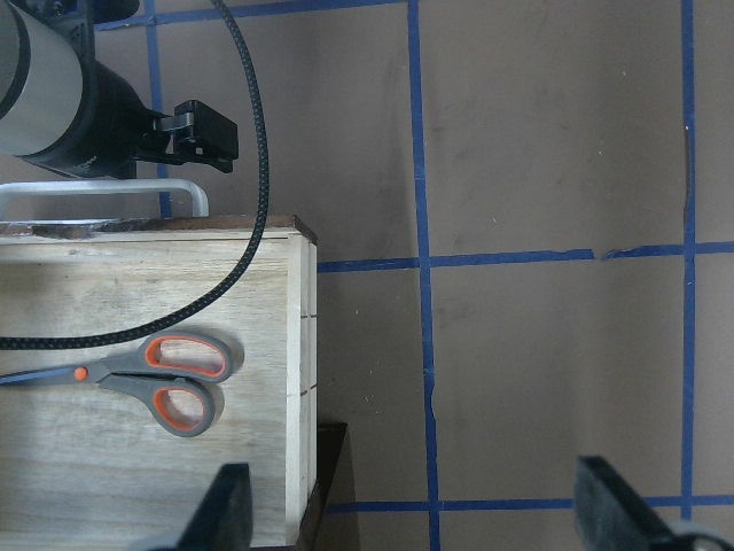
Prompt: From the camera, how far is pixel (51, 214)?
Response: 52 cm

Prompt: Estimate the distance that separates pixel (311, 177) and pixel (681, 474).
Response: 45 cm

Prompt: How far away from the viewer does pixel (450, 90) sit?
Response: 48 cm

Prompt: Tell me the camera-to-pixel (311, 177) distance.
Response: 50 cm

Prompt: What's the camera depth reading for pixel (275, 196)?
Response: 50 cm

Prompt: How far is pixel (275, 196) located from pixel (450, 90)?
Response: 19 cm

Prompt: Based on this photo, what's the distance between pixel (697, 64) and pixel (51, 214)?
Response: 61 cm

